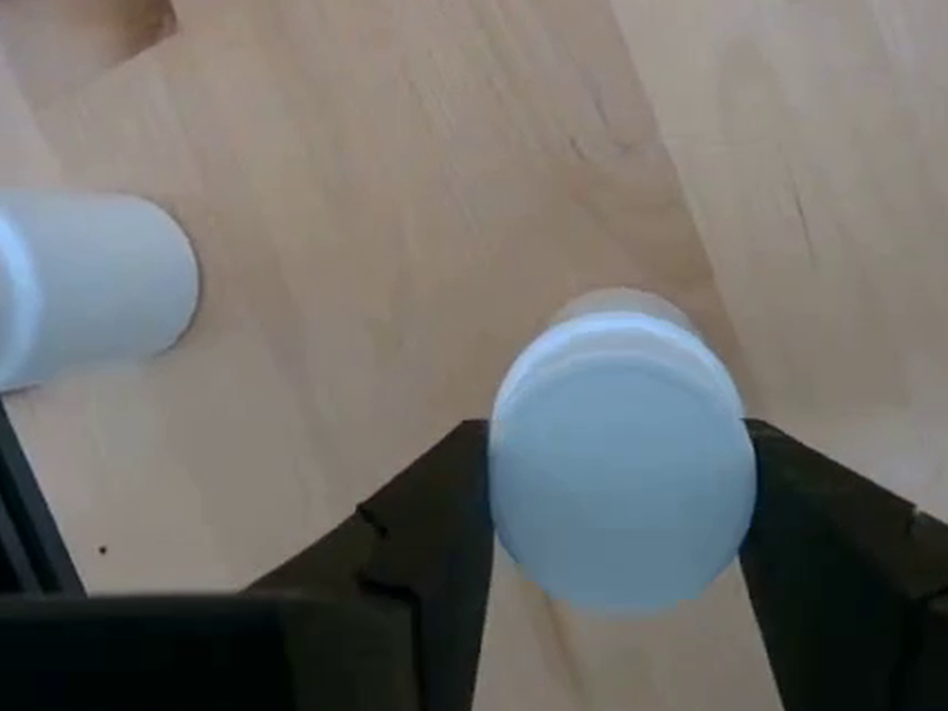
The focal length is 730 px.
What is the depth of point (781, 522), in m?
0.08
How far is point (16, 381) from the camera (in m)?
0.14
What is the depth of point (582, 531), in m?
0.09
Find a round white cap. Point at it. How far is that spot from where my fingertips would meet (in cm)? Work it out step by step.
Where the fingertips would meet: pixel (608, 448), depth ~ 10.9 cm
Round white cap: pixel (620, 446), depth ~ 9.0 cm
Ahead = object depth - fingertip depth = 9.0 - 10.9 = -1.9 cm
Right of the fingertips ~ 0.0 cm
Down from the fingertips ~ -0.4 cm
Straight-line distance = sqrt(ahead**2 + right**2 + down**2) = sqrt((-1.9)**2 + 0.0**2 + (-0.4)**2) = 1.9 cm
